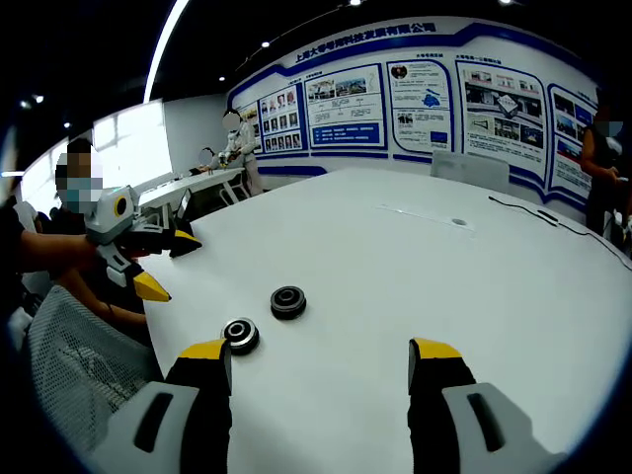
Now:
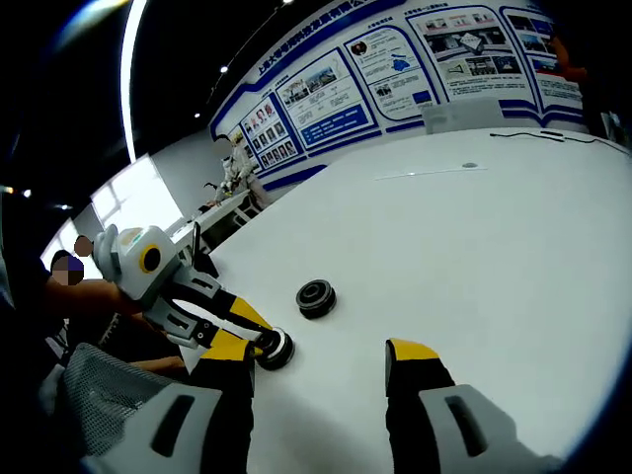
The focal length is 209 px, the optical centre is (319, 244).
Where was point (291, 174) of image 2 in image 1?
[289, 166]
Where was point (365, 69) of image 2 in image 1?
[397, 93]
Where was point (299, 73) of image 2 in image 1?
[333, 74]
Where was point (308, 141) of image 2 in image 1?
[316, 140]
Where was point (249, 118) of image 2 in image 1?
[269, 98]
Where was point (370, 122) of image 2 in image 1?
[381, 144]
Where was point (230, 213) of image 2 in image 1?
[218, 185]
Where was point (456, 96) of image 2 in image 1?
[472, 147]
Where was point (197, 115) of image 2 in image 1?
[222, 78]
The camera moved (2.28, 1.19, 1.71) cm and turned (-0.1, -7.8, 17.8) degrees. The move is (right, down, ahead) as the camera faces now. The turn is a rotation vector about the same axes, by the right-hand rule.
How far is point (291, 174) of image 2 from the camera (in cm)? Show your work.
In image 1: (289, 166)
Lens distortion: small
With the camera's turn undone = (289, 166) rotated by (0.1, 7.8, -17.8) degrees = (295, 175)
Disparity in x = 295 - 291 = 4 px, too small to triangulate
Depth ~ 320.6 cm
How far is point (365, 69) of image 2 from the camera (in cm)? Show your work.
In image 1: (397, 93)
Lens distortion: too large to triangulate
Depth ~ 153.4 cm
